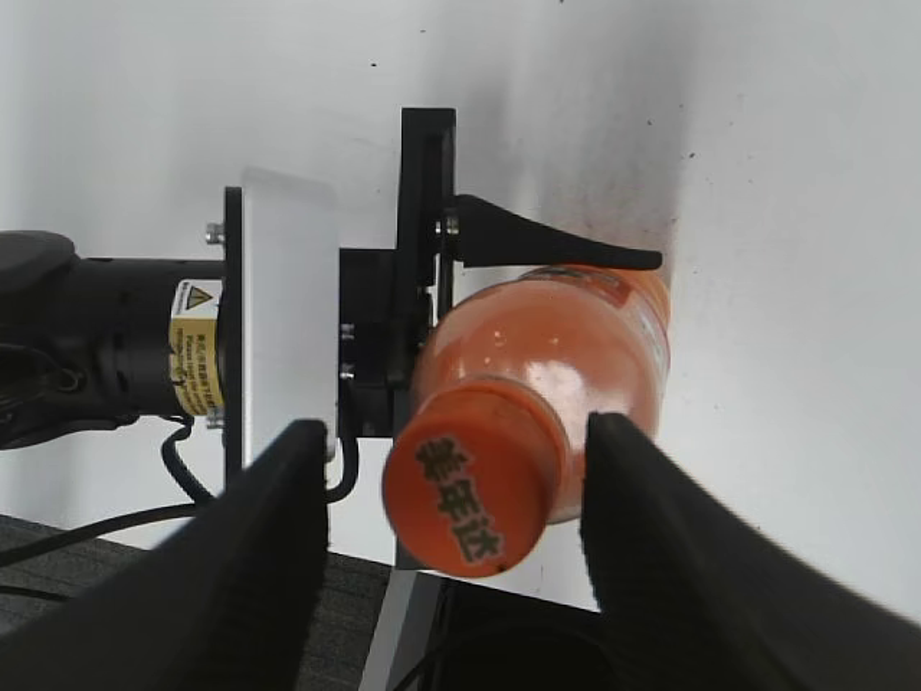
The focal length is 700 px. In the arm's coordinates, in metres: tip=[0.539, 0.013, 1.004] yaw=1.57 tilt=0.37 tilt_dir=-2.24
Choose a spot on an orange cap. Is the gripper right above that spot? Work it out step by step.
Orange cap: at (471, 474)
Spot straight below the gripper: (457, 467)
Offset right in the picture ≈ 0.005 m
Offset up in the picture ≈ 0.003 m
Picture right, in the arm's axes = (cos(yaw), sin(yaw)) = (cos(1.57), sin(1.57)) = (0.001, 1.000)
Picture up, in the arm's axes = (-sin(yaw), cos(yaw)) = (-1.000, 0.001)
Move = offset right × picture right + offset up × picture up = 0.005 × (0.001, 1.000) + 0.003 × (-1.000, 0.001) = (-0.003, 0.005) m
New position = tip + move = (0.539, 0.013) + (-0.003, 0.005) = (0.536, 0.018) m
Length of the move = √((-0.003)² + 0.005²) = 0.006 m
Lined up (within 0.02 m)? 0.006 < 0.02, so yes
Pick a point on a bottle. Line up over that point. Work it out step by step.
Bottle: at (561, 344)
Spot straight below the gripper: (457, 467)
Offset right in the picture ≈ 0.013 m
Offset up in the picture ≈ 0.015 m
Picture right, in the arm's axes = (cos(yaw), sin(yaw)) = (cos(1.57), sin(1.57)) = (0.001, 1.000)
Picture up, in the arm's axes = (-sin(yaw), cos(yaw)) = (-1.000, 0.001)
Move = offset right × picture right + offset up × picture up = 0.013 × (0.001, 1.000) + 0.015 × (-1.000, 0.001) = (-0.015, 0.013) m
New position = tip + move = (0.539, 0.013) + (-0.015, 0.013) = (0.524, 0.026) m
Length of the move = √((-0.015)² + 0.013²) = 0.01985 m
Lined up already (within 0.02 m)? 0.01985 < 0.02, so yes
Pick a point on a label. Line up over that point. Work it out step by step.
Label: at (196, 303)
Spot straight below the gripper: (457, 467)
Offset right in the picture ≈ -0.110 m
Offset up in the picture ≈ 0.010 m
Picture right, in the arm's axes = (cos(yaw), sin(yaw)) = (cos(1.57), sin(1.57)) = (0.001, 1.000)
Picture up, in the arm's axes = (-sin(yaw), cos(yaw)) = (-1.000, 0.001)
Move = offset right × picture right + offset up × picture up = -0.110 × (0.001, 1.000) + 0.010 × (-1.000, 0.001) = (-0.010, -0.110) m
New position = tip + move = (0.539, 0.013) + (-0.010, -0.110) = (0.529, -0.097) m
Length of the move = √((-0.010)² + (-0.110)²) = 0.110 m
Lined up already (within 0.02 m)? 0.110 ≥ 0.02, so no
